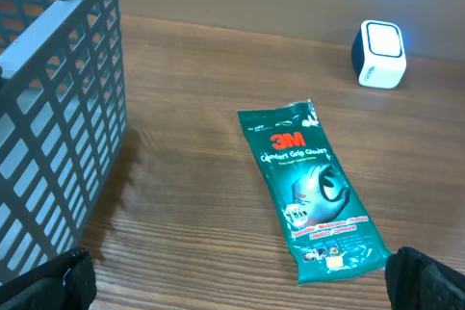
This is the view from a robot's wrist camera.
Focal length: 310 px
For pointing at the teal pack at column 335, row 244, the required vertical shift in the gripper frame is down.
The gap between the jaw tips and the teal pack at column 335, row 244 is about 12.9 inches.
